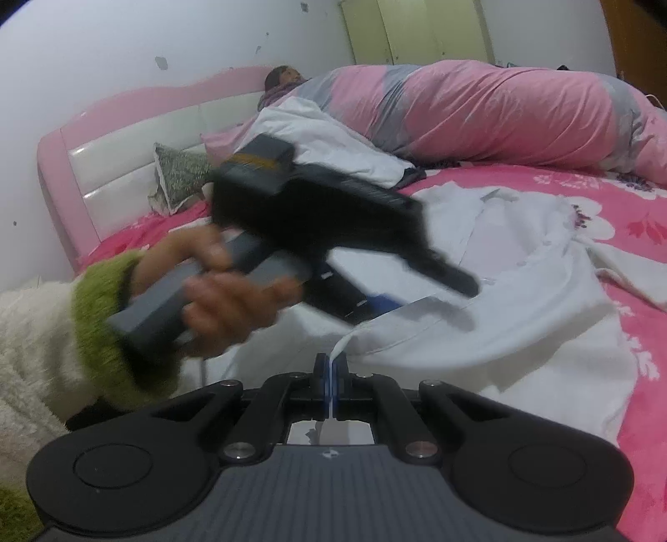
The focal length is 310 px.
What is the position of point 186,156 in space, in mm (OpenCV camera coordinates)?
(-531, -474, 992)

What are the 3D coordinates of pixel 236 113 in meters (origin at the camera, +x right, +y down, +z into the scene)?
(-0.447, -0.815, 1.270)

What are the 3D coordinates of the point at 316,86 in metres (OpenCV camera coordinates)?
(-0.043, -0.583, 0.780)

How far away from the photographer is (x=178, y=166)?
0.96 meters

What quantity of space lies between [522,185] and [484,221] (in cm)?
23.0

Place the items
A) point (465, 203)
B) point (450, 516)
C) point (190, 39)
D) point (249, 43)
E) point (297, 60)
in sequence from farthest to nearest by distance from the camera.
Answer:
point (297, 60) → point (249, 43) → point (190, 39) → point (465, 203) → point (450, 516)

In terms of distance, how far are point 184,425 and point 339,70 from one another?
0.96 metres

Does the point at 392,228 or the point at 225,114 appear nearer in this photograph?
the point at 392,228

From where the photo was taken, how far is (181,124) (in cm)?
107.8

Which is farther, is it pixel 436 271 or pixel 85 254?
pixel 85 254

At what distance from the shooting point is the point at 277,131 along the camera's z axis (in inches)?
28.38

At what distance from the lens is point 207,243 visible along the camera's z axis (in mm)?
180

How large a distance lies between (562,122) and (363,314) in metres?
0.70

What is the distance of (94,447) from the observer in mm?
45

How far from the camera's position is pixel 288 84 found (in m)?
1.23

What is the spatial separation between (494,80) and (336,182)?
0.68 meters

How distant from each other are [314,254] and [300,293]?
1.07 inches

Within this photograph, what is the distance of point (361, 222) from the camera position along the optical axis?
6.81 inches

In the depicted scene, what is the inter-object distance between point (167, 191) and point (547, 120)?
1146 mm

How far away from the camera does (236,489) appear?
0.05m

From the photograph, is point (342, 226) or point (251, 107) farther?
point (251, 107)

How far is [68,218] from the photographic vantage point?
805mm

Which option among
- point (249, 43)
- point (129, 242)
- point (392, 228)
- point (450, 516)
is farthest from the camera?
point (249, 43)
